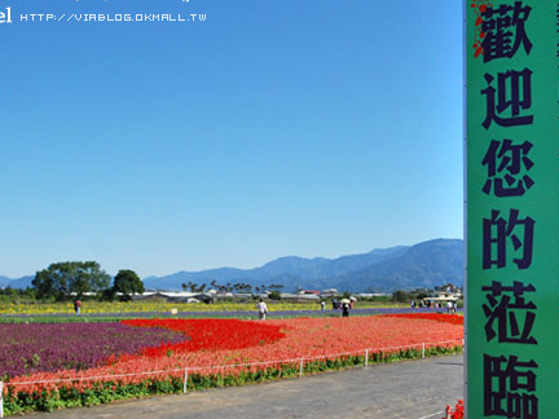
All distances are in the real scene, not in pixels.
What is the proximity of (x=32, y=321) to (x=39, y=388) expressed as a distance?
24.8 m

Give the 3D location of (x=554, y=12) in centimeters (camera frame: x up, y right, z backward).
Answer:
(189, 263, -676)

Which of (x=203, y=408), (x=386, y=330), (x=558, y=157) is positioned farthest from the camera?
(x=386, y=330)

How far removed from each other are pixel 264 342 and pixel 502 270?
17.0 m

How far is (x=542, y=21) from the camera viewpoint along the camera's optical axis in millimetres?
6816

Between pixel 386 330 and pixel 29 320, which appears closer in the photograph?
pixel 386 330

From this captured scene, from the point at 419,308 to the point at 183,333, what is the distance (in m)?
45.2

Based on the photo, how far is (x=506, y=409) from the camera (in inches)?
264

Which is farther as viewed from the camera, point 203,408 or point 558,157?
point 203,408

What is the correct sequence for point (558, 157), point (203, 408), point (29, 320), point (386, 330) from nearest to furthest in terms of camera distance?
point (558, 157) < point (203, 408) < point (386, 330) < point (29, 320)

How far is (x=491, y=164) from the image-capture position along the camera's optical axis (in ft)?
22.5

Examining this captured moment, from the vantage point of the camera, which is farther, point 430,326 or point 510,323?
point 430,326

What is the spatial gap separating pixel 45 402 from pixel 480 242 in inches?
372

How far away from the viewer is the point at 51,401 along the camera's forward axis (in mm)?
13053

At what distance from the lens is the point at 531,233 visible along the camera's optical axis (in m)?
6.54

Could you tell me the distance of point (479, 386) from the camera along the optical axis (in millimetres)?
6842

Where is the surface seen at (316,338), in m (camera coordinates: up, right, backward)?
(-4.60, 1.31, -25.07)

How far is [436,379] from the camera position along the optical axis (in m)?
18.9

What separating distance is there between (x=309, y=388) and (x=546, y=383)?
35.3ft

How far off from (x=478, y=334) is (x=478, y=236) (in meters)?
0.95

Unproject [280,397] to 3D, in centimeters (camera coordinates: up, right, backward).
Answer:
(-410, 1, -1525)

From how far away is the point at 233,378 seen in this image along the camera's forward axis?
16.9m

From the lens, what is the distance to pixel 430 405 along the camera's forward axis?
1468 cm
